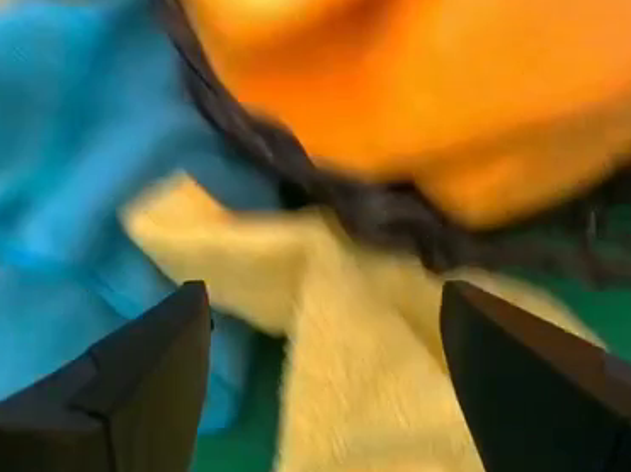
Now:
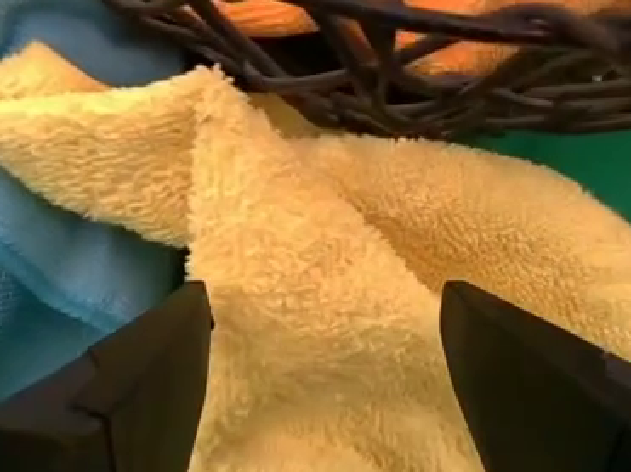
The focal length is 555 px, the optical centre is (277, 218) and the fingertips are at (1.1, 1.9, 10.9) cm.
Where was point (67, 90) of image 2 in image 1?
[212, 222]
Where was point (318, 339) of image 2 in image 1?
[374, 417]
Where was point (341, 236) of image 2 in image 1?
[397, 347]
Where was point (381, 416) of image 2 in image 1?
[409, 469]
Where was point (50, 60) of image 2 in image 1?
[197, 192]
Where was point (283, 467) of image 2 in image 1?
out of view
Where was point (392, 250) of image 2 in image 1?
[427, 352]
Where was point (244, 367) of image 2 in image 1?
[323, 432]
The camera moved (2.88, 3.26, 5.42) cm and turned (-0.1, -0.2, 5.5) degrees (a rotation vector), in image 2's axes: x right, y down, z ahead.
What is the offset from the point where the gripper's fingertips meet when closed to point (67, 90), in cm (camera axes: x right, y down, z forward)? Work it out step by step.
Match in image 1: (212, 222)
Lens distortion: small
Corrected for the turn = (212, 222) rotated by (0.1, 0.2, -5.5) degrees = (215, 227)
Shift in x = 215 − 67 = 148 px
Pixels from centre = 215 − 277 = -62 px
Depth = (focal length × move right − pixels from centre × move ahead) / shift = (555 × 2.88 − (-62) × 5.42) / 148 = (1598.4 − (-336.04)) / 148 = 1934.44 / 148 = 13.1 cm
Right of the camera = (x − centre x) × depth / focal length = (67 − 277) × 13.1 / 555 = -5.0 cm
Down from the camera = (y − centre y) × depth / focal length = (90 − 218) × 13.1 / 555 = -3.0 cm
Offset = (right, down, depth) − fingertips = (-5.0, -3.0, 13.1) − (1.1, 1.9, 10.9) = (-6.1, -4.9, 2.2) cm
Between the fingers? no
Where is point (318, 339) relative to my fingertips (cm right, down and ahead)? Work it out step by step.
Match in image 1: (374, 417)
Lens distortion: small
Corrected for the turn = (374, 417) rotated by (0.1, 0.2, -5.5) degrees = (395, 406)
Shift in x = 395 − 318 = 77 px
Pixels from centre = 395 − 277 = 118 px
Depth = (focal length × move right − pixels from centre × move ahead) / shift = (555 × 2.88 − 118 × 5.42) / 77 = (1598.4 − 639.56) / 77 = 958.84 / 77 = 12.5 cm
Right of the camera = (x − centre x) × depth / focal length = (318 − 277) × 12.5 / 555 = 0.9 cm
Down from the camera = (y − centre y) × depth / focal length = (339 − 218) × 12.5 / 555 = 2.7 cm
Offset = (right, down, depth) − fingertips = (0.9, 2.7, 12.5) − (1.1, 1.9, 10.9) = (-0.2, 0.8, 1.6) cm
Between the fingers? maybe
